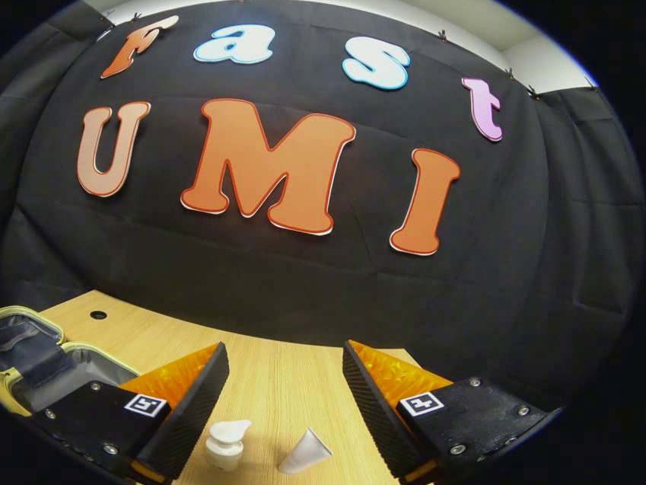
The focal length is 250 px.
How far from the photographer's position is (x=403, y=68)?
530 mm

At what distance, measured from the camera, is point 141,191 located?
1.640 ft

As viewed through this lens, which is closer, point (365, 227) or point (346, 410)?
point (346, 410)

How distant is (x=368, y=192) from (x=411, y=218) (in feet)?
0.47

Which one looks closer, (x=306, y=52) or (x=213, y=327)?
(x=306, y=52)

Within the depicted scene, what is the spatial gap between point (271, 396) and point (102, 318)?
0.54 meters

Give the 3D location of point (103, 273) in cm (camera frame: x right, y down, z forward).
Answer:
(-68.0, 12.1, 54.2)

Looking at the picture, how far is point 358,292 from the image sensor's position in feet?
2.14

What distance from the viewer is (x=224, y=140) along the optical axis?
19.93 inches

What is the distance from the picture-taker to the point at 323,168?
55.2cm

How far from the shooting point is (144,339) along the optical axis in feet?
1.54

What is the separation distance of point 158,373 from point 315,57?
77.9cm

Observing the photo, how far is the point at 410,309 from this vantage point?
0.70m

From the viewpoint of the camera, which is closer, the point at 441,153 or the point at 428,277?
the point at 441,153

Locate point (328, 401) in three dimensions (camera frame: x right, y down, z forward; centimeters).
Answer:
(3.0, 41.1, 45.5)

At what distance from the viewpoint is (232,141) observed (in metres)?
0.51

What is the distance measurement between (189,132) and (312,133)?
30.9 cm

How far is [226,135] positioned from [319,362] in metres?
0.72

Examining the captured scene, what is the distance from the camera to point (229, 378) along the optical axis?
1.496 ft

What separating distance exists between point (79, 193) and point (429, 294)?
1.15 meters

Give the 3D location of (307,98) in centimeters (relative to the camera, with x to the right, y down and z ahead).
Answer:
(-2.3, -40.8, 52.2)
